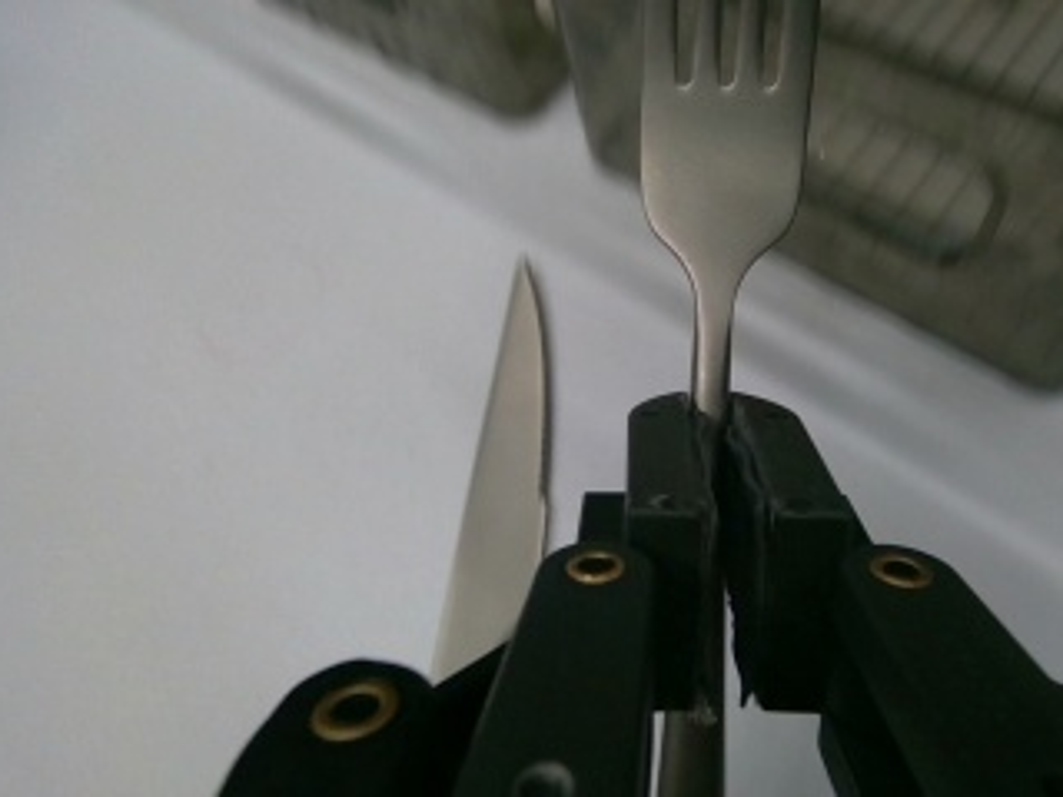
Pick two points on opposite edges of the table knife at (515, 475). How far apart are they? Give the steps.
Real span ≈ 2.1 cm
Edge pixels: (472, 466), (550, 483)
Span in the image = √((550 − 472)² + (483 − 466)²) = 80 px
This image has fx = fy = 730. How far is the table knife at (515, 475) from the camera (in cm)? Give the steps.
Distance = focal length × real span ÷ span in the image = 730 × 2.1 ÷ 80 = 19.2 cm
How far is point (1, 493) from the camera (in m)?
0.201
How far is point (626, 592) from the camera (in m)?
0.068
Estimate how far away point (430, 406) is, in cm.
19.3
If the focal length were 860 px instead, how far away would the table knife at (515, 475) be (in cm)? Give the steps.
Distance = focal length × real span ÷ span in the image = 860 × 2.1 ÷ 80 = 22.6 cm
